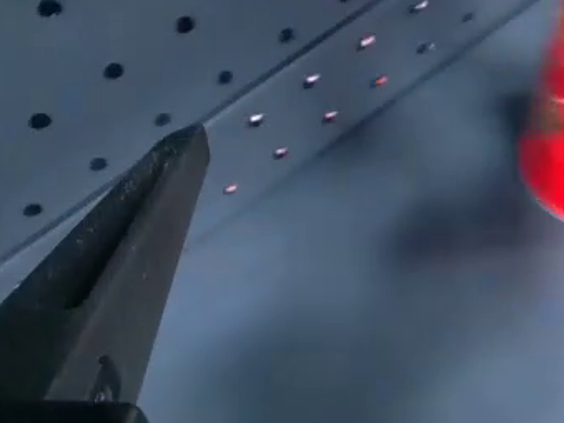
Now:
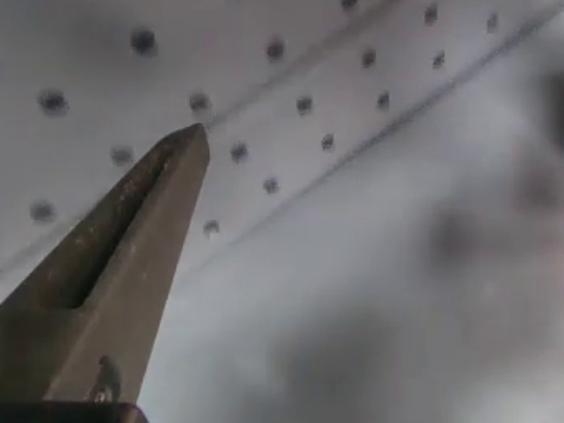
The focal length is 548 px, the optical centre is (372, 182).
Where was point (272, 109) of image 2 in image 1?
[224, 126]
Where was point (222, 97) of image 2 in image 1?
[182, 116]
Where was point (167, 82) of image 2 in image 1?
[135, 104]
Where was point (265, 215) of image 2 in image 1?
[226, 217]
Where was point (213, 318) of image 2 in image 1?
[179, 305]
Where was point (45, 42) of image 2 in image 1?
[35, 74]
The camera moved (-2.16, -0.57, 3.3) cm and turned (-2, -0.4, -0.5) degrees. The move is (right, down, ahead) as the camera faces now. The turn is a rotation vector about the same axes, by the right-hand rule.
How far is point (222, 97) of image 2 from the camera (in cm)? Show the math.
Same point in image 1: (182, 116)
Lens distortion: small
With the camera's turn undone = (182, 116) rotated by (2, 0.4, 0.5) degrees = (186, 95)
Parallax in x = 186 − 222 = -36 px
Pixels from centre = 186 − 372 = -186 px
Depth = (focal length × move right − pixels from centre × move ahead) / parallax = (548 × (-2.16) − (-186) × 3.3) / (-36) = (-1183.68 − (-613.8)) / (-36) = -569.88 / (-36) = 15.8 cm
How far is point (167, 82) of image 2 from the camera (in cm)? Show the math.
Same point in image 1: (135, 104)
Lens distortion: small
With the camera's turn undone = (135, 104) rotated by (2, 0.4, 0.5) degrees = (139, 83)
Parallax in x = 139 − 167 = -28 px
Pixels from centre = 139 − 372 = -233 px
Depth = (focal length × move right − pixels from centre × move ahead) / parallax = (548 × (-2.16) − (-233) × 3.3) / (-28) = (-1183.68 − (-768.9)) / (-28) = -414.78 / (-28) = 14.8 cm
